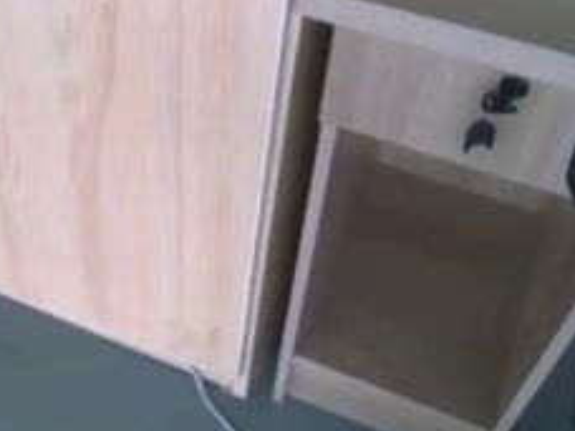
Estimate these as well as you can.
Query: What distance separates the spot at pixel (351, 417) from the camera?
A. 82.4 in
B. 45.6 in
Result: B.
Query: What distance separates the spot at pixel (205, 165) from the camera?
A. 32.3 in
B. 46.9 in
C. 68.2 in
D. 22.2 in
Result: A.
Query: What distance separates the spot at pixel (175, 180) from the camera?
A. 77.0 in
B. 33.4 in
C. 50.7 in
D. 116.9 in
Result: B.
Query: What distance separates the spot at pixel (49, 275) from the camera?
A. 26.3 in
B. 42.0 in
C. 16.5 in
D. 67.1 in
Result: B.
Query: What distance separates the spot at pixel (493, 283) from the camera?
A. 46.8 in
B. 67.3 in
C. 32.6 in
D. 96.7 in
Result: A.
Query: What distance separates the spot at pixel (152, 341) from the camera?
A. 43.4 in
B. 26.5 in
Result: A.
